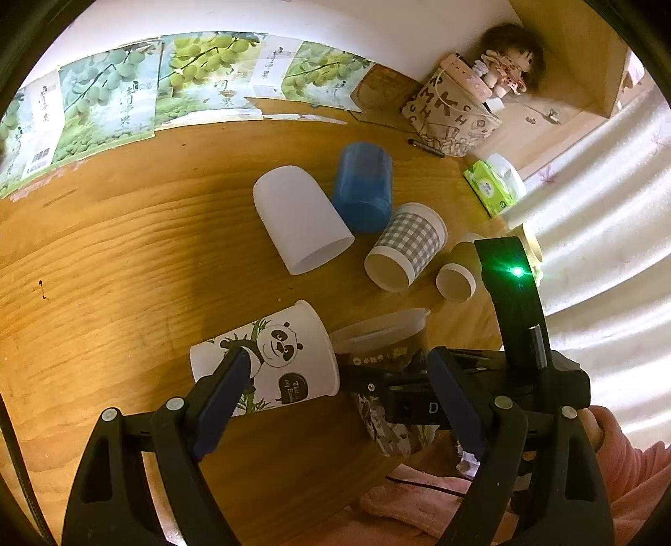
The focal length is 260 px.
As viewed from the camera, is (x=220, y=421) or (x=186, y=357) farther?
(x=186, y=357)

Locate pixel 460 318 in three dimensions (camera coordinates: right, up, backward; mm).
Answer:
(172, -53, -326)

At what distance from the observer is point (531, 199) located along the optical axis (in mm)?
504

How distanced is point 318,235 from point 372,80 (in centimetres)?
42.6

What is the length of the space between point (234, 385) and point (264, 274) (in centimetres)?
14.2

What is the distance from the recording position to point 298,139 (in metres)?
0.312

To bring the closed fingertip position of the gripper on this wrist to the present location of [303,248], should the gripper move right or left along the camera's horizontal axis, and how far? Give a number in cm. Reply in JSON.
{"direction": "left", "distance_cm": 2.4}

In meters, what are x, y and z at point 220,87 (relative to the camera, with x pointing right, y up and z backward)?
(-0.177, 0.295, -0.284)

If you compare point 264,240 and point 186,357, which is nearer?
point 186,357

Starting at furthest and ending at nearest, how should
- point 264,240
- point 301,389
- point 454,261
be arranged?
point 454,261
point 264,240
point 301,389

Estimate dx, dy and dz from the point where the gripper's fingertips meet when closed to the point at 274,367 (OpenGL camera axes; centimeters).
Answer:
(-3.5, -1.4, -0.7)

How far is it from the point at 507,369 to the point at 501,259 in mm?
62

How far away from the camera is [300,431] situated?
0.607ft

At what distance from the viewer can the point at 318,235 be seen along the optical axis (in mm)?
197

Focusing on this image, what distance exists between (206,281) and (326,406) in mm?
146

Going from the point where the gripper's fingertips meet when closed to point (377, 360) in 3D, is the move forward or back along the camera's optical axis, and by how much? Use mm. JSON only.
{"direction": "forward", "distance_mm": 42}

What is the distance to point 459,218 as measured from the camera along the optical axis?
1.414 feet

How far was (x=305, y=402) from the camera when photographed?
0.197 meters

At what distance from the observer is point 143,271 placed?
0.171 m

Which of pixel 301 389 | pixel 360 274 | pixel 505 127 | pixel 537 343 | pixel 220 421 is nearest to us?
pixel 220 421

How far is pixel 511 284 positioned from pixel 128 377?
0.259 metres

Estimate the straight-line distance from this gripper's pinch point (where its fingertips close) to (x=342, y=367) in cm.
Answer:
4.4

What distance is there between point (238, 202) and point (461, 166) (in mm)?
562

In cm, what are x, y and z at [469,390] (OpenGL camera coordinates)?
(4.5, -3.7, -7.3)

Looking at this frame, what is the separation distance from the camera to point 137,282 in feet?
0.542

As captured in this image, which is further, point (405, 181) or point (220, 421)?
point (405, 181)

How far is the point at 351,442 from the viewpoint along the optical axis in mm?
199
